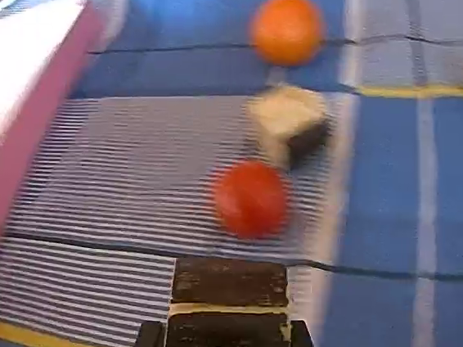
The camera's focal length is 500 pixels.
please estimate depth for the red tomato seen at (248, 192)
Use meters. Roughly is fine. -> 0.18 meters
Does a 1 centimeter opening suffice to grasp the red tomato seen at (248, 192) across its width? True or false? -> false
